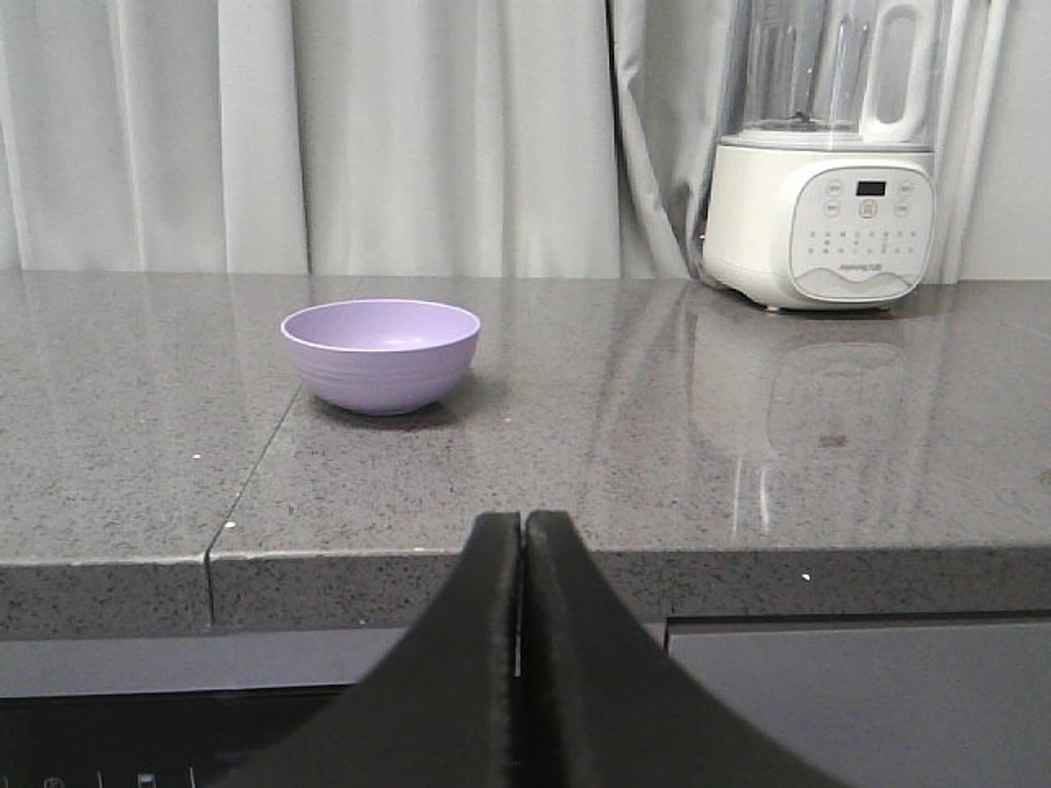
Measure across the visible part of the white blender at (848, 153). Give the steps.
True span ≈ 21.3 cm
Edges: (718, 145), (931, 159)
Span in pixels = sqrt((931 - 718)^2 + (159 - 145)^2) = 213 px
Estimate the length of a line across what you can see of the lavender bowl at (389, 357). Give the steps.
True span ≈ 11.5 cm
Edges: (293, 357), (472, 357)
Span in pixels = 472 - 293 = 179 px
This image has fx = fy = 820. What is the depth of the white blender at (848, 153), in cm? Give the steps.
Distance from the camera = focal length * true span / span in pixels = 820 * 21.3 / 213 = 82.0 cm
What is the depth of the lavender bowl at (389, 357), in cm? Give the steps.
Distance from the camera = focal length * true span / span in pixels = 820 * 11.5 / 179 = 52.7 cm
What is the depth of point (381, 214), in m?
0.992
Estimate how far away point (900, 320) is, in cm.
85.5
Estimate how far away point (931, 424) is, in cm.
57.7
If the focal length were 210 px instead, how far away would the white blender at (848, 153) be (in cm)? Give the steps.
Distance from the camera = focal length * true span / span in pixels = 210 * 21.3 / 213 = 21.0 cm
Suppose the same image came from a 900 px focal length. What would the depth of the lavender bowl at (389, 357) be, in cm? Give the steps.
Distance from the camera = focal length * true span / span in pixels = 900 * 11.5 / 179 = 57.8 cm
